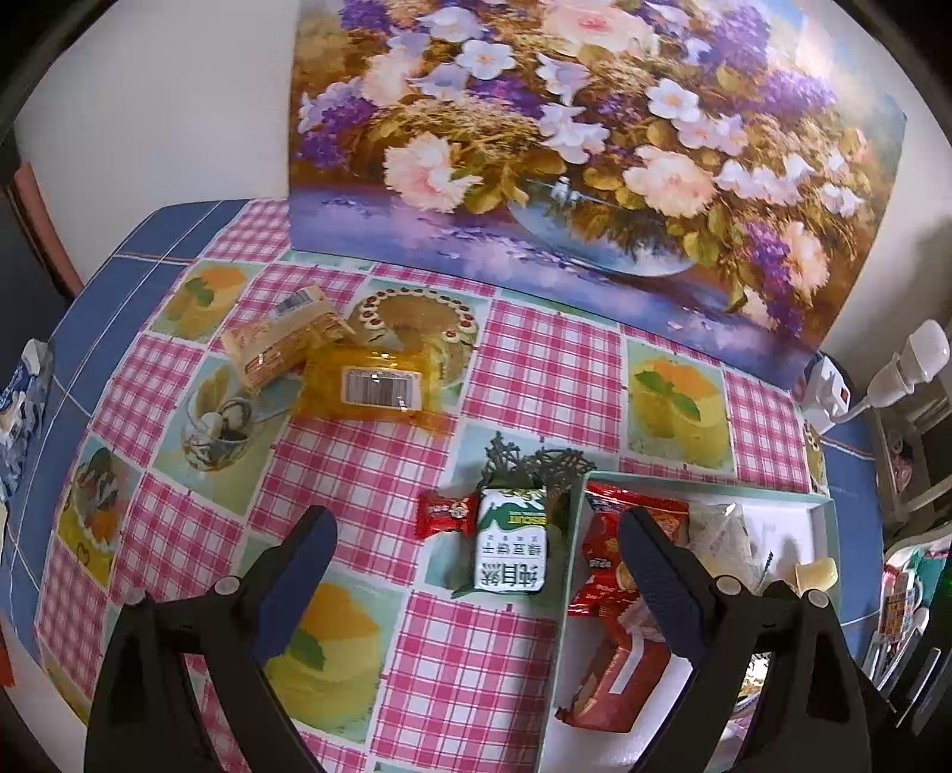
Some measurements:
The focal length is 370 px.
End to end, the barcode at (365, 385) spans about 4.9 cm.
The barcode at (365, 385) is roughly 2.2 cm across.
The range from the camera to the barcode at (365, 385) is 21.9 cm.
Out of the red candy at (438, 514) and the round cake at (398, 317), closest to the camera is the red candy.
